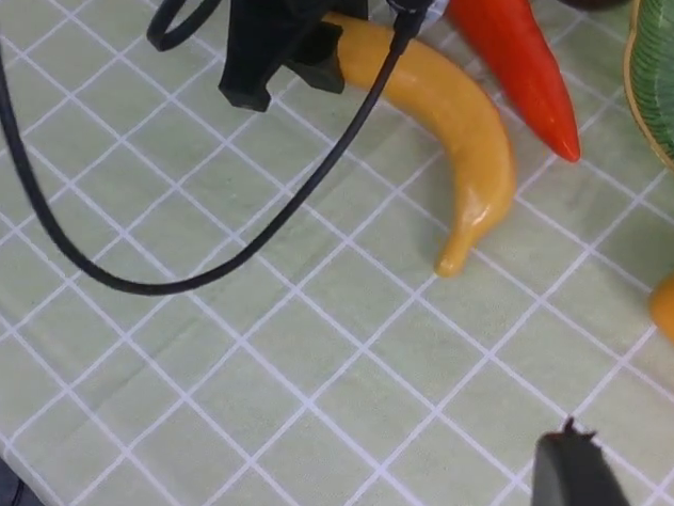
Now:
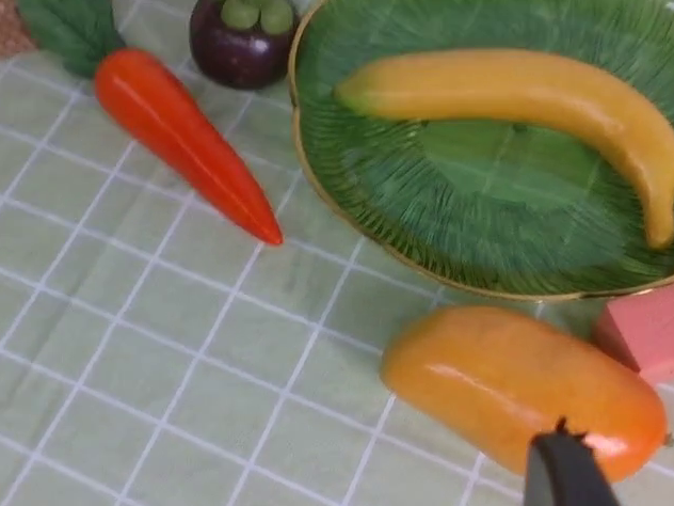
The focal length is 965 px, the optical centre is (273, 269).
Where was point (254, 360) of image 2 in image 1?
[518, 262]
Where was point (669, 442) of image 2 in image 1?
out of view
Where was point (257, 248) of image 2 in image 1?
[549, 160]
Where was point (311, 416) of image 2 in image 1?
[562, 329]
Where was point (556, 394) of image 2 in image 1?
out of view
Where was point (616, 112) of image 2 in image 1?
out of view
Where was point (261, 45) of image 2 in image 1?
out of view
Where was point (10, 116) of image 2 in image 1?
out of view
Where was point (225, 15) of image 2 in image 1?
out of view
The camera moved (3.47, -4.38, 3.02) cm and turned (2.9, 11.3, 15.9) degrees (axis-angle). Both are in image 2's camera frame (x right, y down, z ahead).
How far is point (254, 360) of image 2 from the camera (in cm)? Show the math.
In image 1: (518, 262)
Lens distortion: small
Without the rotation = (518, 262) rotated by (-2.9, -11.3, -15.9) degrees = (321, 271)
Disparity in y = 271 - 360 = -89 px
Pixels from centre = 271 - 269 = 2 px
Depth = (focal length × move down - pixels from centre × move ahead) / disparity = (965 × (-4.38) - 2 × 3.02) / (-89) = (-4226.7 - 6.04) / (-89) = -4232.74 / (-89) = 47.6 cm
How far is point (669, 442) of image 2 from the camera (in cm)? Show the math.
In image 1: out of view, so can't triangulate
Depth by eye ≈ 41.2 cm
